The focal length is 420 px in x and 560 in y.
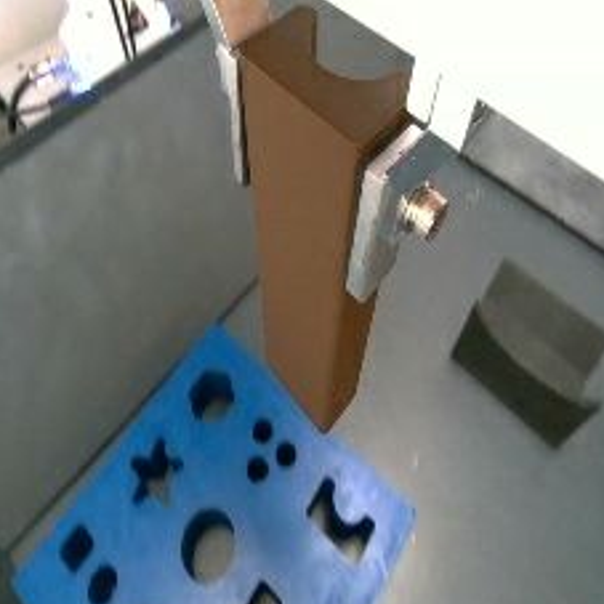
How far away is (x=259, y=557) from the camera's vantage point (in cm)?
32.5

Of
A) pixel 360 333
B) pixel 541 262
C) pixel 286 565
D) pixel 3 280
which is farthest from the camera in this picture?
pixel 541 262

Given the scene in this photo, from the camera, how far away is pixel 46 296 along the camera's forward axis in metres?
0.37

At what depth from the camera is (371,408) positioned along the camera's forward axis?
43.6 centimetres

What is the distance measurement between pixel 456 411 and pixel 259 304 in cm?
23.1

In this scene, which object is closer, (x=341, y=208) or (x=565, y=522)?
(x=341, y=208)

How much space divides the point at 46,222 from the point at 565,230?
605 mm

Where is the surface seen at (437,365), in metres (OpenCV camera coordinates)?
(0.147, 0.052, 0.461)

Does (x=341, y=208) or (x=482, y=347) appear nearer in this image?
(x=341, y=208)

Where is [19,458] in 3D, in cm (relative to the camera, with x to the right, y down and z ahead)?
(-25.6, 10.7, 36.3)

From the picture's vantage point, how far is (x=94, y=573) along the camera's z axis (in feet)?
1.04

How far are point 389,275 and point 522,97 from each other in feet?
1.47

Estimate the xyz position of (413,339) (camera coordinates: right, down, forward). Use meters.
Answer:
(0.125, 0.031, 0.474)

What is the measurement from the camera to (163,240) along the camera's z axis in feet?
1.41

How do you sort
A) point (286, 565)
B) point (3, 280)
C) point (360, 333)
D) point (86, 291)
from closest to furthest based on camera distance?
1. point (360, 333)
2. point (286, 565)
3. point (3, 280)
4. point (86, 291)

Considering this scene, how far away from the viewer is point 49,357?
37.4 cm

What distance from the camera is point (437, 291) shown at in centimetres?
50.3

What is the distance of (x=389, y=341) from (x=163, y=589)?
0.29 metres

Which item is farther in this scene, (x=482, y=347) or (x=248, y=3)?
(x=482, y=347)

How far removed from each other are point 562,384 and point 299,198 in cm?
42.2

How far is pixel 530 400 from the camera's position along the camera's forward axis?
0.41m

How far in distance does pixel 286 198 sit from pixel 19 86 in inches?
25.40

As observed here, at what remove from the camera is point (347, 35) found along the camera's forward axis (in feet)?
1.82
